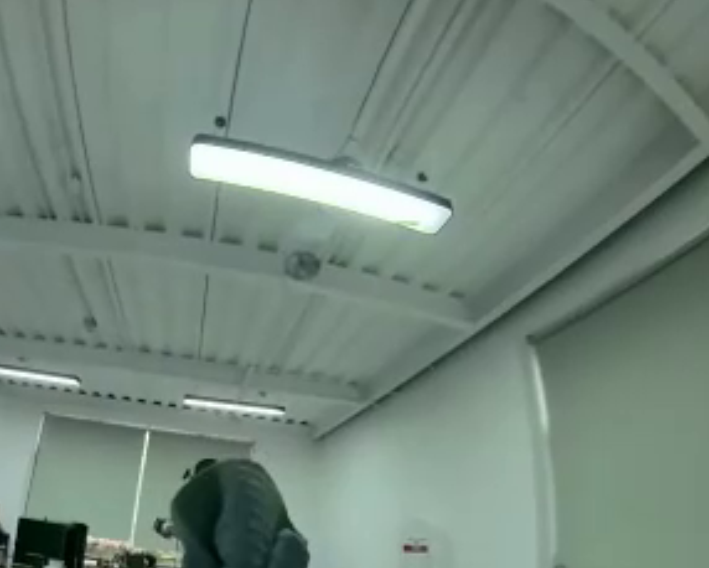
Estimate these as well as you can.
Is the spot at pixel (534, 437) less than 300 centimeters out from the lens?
yes

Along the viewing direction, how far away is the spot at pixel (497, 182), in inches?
80.4 inches

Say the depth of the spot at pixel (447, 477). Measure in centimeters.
275.0 centimeters

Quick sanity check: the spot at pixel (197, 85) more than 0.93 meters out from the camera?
yes

